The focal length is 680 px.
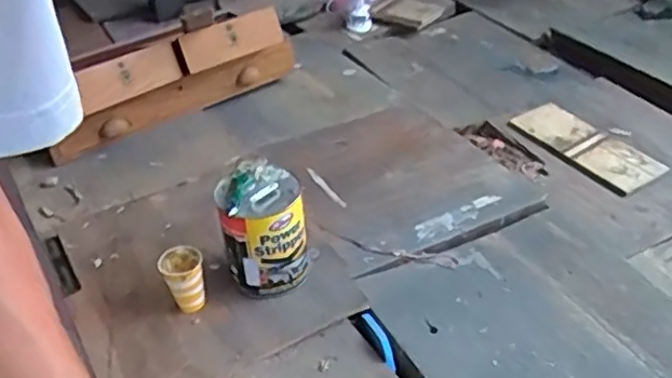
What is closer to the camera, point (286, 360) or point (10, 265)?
point (10, 265)

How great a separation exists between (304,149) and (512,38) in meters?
0.989

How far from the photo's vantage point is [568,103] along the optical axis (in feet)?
6.981

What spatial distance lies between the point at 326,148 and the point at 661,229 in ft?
2.841

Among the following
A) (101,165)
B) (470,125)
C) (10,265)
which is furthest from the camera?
(470,125)

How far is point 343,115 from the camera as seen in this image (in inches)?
79.70

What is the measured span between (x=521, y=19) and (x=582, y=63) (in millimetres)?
491

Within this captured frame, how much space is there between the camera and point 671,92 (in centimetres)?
200.3

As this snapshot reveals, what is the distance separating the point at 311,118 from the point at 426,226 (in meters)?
0.644

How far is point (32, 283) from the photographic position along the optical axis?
0.381m

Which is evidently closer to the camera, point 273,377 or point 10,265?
point 10,265

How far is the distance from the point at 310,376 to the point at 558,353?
46.4 cm

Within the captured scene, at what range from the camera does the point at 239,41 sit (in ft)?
6.202

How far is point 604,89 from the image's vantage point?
6.941 feet

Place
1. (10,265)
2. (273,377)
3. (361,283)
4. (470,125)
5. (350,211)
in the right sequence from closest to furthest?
(10,265) < (273,377) < (361,283) < (350,211) < (470,125)

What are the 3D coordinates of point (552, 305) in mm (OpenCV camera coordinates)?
(435, 233, 1358)

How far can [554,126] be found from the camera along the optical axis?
1.899 metres

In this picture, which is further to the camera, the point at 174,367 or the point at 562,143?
the point at 562,143

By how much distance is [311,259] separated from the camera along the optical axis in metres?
1.417

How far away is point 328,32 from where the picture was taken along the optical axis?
2.490 metres

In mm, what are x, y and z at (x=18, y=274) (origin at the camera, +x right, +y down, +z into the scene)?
(-176, 48, 375)

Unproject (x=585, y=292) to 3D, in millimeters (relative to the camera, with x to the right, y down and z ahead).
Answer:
(511, 212, 1387)

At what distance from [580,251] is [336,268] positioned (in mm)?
549
